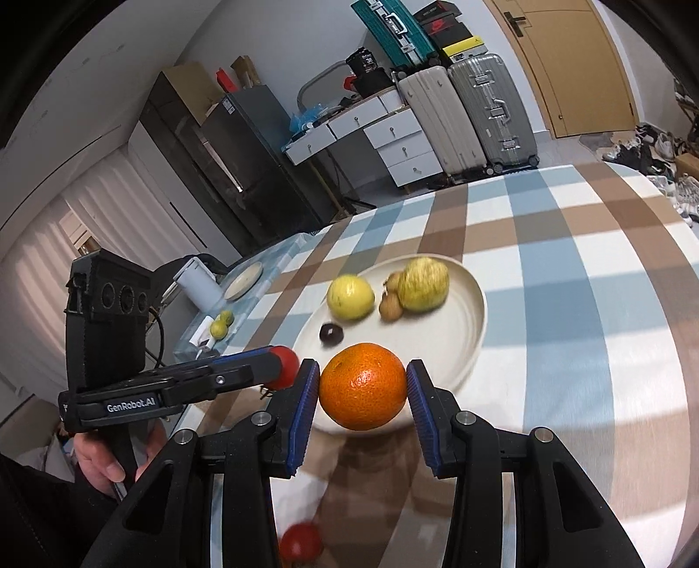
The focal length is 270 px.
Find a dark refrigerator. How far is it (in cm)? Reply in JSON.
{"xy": [245, 166], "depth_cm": 195.3}
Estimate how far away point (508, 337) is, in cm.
18.9
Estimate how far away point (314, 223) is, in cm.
220.8
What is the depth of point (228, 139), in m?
1.768
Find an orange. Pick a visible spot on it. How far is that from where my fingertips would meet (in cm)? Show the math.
Where the fingertips would meet: at (364, 375), depth ~ 12.9 cm
Orange: at (362, 385), depth ~ 10.7 cm
Forward = object depth - fingertip depth = 10.7 - 12.9 = -2.2 cm
Right of the fingertips ~ -0.1 cm
Down from the fingertips ~ -0.2 cm
Total distance = sqrt(forward**2 + right**2 + down**2) = sqrt((-2.2)**2 + (-0.1)**2 + (-0.2)**2) = 2.2 cm
